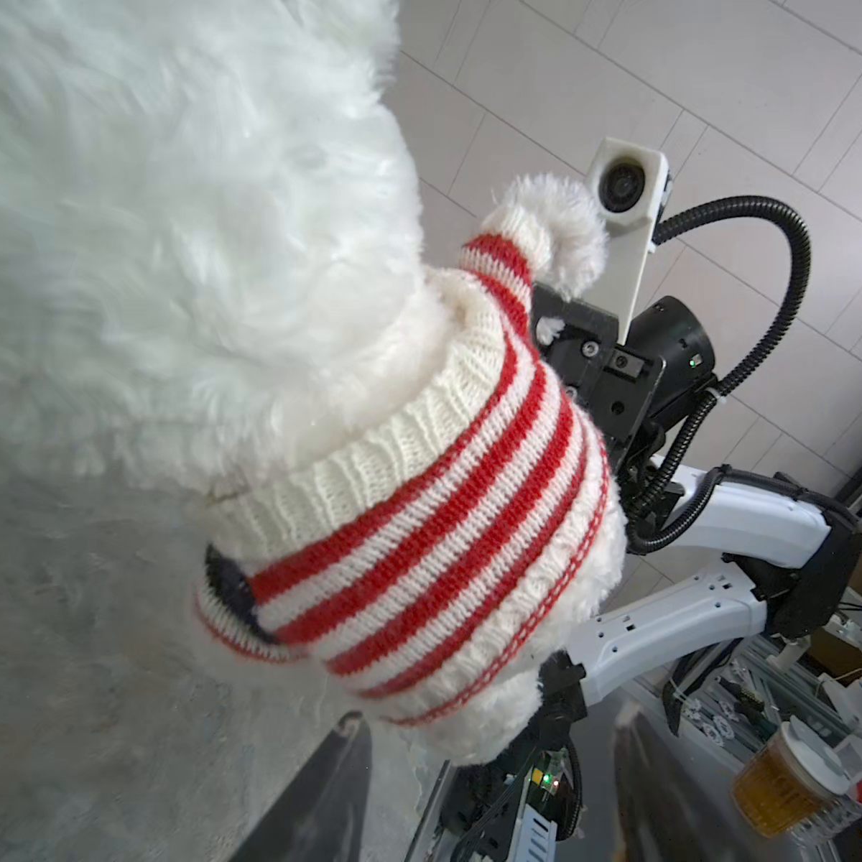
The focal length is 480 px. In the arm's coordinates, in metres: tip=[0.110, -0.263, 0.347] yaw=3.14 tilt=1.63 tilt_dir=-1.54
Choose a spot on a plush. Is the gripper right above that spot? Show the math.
Plush: pixel (133, 292)
Spot straight below the gripper: below the image
Gap right in the image ≈ -0.084 m
Gap up in the image ≈ 0.011 m
Image right, in the arm's axes = (cos(yaw), sin(yaw)) = (cos(3.14), sin(3.14)) = (-1.000, 0.002)
Image up, in the arm's axes = (-sin(yaw), cos(yaw)) = (-0.002, -1.000)
Move = gap right · image right + gap up · image up = -0.084 · (-1.000, 0.002) + 0.011 · (-0.002, -1.000) = (0.084, -0.011) m
New position = tip + move = (0.110, -0.263) + (0.084, -0.011) = (0.194, -0.274) m
Length of the move = √(0.084² + (-0.011)²) = 0.085 m
Lined up (within 0.02 m)? 0.085 ≥ 0.02, so no
